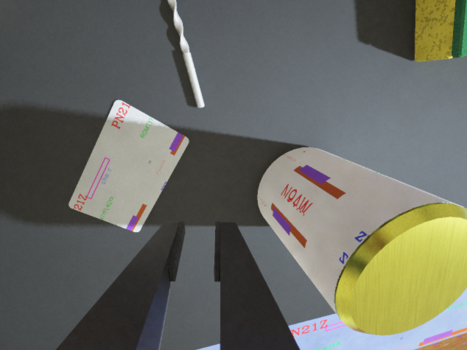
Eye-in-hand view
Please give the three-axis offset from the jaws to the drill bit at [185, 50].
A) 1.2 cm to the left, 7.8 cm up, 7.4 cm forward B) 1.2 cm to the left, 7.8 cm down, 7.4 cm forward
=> A
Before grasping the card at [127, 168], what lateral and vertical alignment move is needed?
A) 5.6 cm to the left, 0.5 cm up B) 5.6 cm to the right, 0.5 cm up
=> A
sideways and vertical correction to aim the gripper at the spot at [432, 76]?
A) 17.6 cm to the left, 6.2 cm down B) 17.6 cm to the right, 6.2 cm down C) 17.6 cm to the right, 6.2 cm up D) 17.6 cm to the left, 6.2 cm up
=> C
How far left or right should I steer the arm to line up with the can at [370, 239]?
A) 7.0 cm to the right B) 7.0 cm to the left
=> A
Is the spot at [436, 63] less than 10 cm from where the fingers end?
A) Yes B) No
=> B
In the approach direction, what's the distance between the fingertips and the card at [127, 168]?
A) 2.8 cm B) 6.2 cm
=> B
